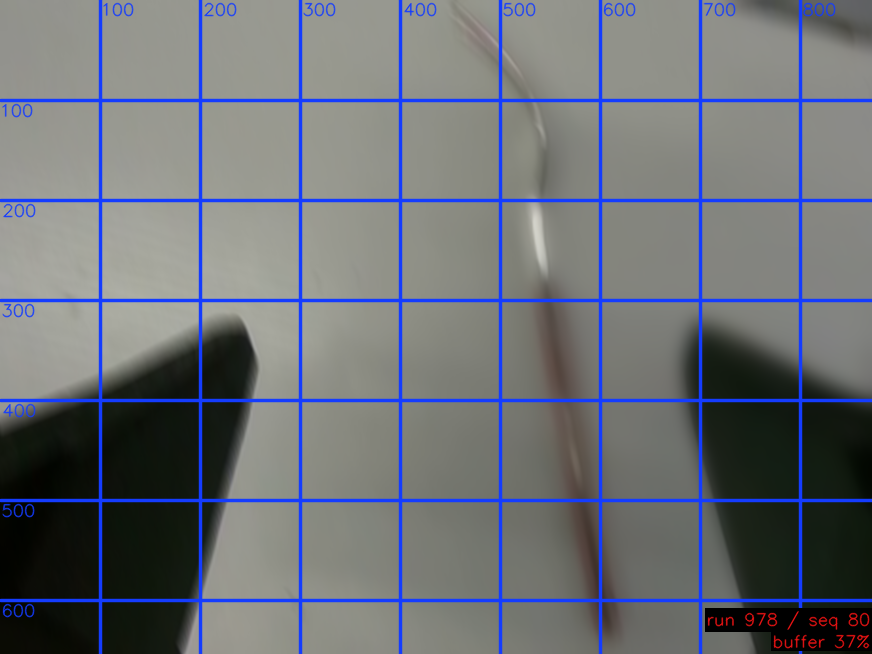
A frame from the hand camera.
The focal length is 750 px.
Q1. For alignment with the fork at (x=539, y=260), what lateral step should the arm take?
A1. 0.026 m to the right.

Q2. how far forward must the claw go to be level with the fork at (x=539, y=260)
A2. About 0.082 m.

